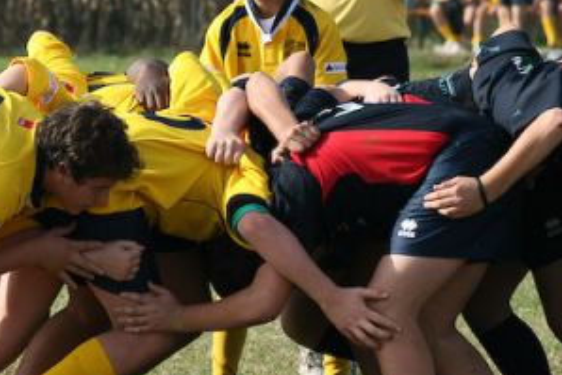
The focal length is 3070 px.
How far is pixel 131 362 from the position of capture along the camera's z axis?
9.44 meters

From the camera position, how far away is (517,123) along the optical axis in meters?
9.20

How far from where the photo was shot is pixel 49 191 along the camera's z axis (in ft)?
29.9

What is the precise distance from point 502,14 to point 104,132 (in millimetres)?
31487

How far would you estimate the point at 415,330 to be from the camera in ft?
30.4

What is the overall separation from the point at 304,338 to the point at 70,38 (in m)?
33.9

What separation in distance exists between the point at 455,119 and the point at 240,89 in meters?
0.88

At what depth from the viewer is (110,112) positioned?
357 inches

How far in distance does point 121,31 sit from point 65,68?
107 feet

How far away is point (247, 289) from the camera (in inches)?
371

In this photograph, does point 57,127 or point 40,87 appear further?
point 40,87

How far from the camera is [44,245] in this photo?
30.4 feet

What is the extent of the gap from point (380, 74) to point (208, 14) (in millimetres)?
31843

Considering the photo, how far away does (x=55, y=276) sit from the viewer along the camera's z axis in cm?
965

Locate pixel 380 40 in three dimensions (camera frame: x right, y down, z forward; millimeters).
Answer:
(384, -571, 11924)

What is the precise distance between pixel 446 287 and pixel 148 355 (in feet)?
3.09

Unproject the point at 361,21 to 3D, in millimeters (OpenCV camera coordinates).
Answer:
(309, -639, 11830)

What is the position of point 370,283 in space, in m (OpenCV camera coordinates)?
(0.27, 0.29, 9.39)

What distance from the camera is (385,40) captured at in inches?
471
